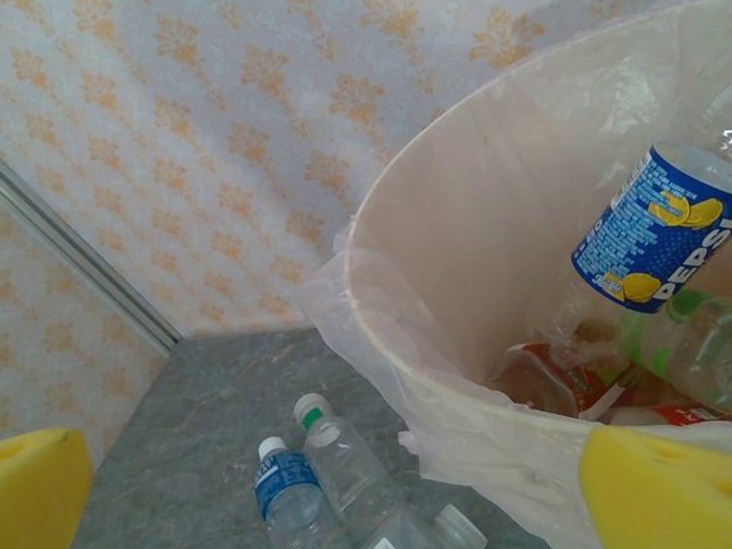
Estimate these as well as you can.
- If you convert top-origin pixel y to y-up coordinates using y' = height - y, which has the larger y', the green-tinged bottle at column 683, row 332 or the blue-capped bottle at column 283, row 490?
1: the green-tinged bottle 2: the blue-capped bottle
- 1: the green-tinged bottle
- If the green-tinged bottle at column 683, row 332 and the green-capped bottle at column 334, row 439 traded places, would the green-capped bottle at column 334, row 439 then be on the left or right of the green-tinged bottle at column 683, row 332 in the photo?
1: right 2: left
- 1: right
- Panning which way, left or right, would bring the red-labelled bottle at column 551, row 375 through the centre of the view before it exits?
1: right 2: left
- 1: right
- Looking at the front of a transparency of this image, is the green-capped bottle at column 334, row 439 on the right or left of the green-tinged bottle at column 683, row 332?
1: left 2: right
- 1: left
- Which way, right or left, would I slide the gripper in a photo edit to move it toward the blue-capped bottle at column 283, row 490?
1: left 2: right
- 1: left
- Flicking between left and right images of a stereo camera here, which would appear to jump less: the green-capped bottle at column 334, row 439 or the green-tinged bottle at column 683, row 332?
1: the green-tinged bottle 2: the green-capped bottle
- 2: the green-capped bottle
